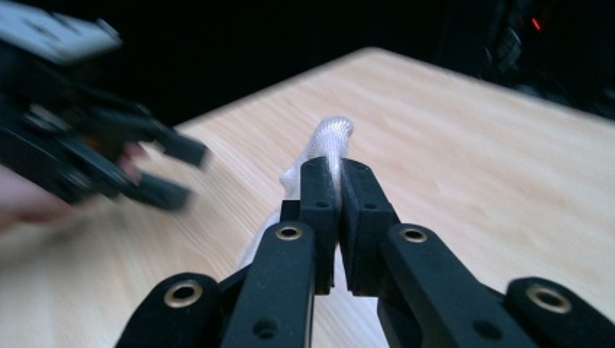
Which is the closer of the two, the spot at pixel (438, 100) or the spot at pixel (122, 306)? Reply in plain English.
The nearer one is the spot at pixel (122, 306).
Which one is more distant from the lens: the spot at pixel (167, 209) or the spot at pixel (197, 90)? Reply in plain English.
The spot at pixel (197, 90) sits farther back.
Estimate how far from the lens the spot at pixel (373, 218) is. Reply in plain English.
Maybe 0.072 metres.
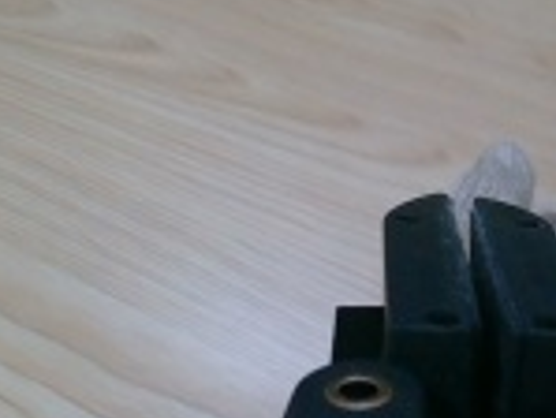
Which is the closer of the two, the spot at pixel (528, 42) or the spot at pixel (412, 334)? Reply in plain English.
The nearer one is the spot at pixel (412, 334).
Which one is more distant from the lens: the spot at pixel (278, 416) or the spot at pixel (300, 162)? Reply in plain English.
The spot at pixel (300, 162) sits farther back.
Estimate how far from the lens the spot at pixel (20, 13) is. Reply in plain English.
Maybe 0.329 metres.
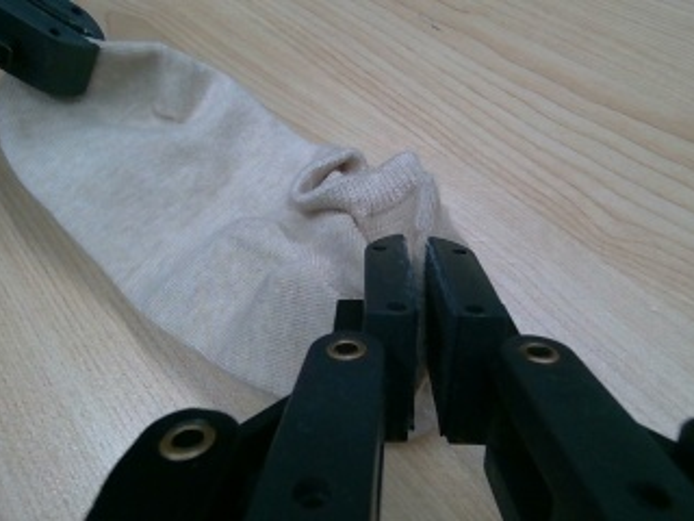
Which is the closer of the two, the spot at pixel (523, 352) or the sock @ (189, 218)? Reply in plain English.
The nearer one is the spot at pixel (523, 352).
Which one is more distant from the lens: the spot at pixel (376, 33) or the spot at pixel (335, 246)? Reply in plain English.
The spot at pixel (376, 33) sits farther back.
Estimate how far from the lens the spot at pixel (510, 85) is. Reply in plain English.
Maybe 0.200 metres.
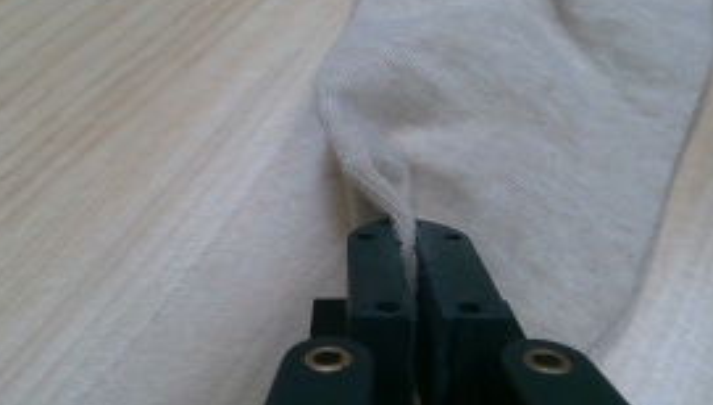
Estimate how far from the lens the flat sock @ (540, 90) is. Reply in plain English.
Maybe 0.127 metres.
